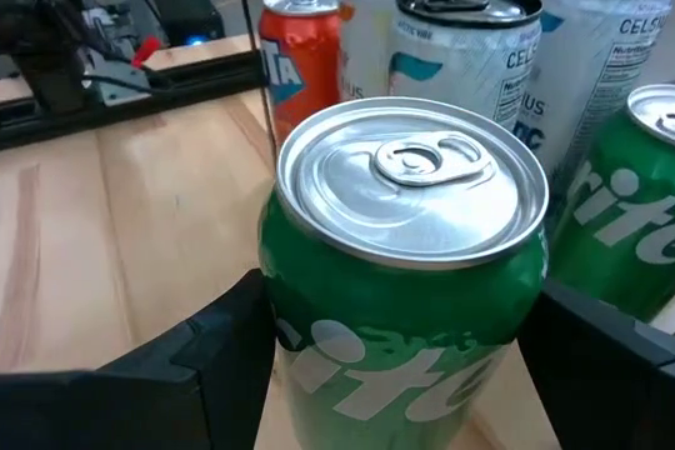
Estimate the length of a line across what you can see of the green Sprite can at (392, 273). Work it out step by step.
Actual span ≈ 5.9 cm
Opposite edges: (264, 273), (544, 273)
Span in the image = 544 - 264 = 280 px
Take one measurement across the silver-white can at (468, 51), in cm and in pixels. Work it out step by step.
Actual span ≈ 5.1 cm
Opposite edges: (391, 32), (530, 66)
Span in the image = sqrt((530 - 391)^2 + (66 - 32)^2) = 143 px
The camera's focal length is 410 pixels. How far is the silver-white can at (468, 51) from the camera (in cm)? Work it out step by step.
Distance = focal length * actual span / span in the image = 410 * 5.1 / 143 = 14.6 cm
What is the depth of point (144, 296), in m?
0.30
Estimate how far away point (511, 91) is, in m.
0.15
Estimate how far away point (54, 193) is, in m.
0.38
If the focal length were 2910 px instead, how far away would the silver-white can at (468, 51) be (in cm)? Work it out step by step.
Distance = focal length * actual span / span in the image = 2910 * 5.1 / 143 = 103.8 cm
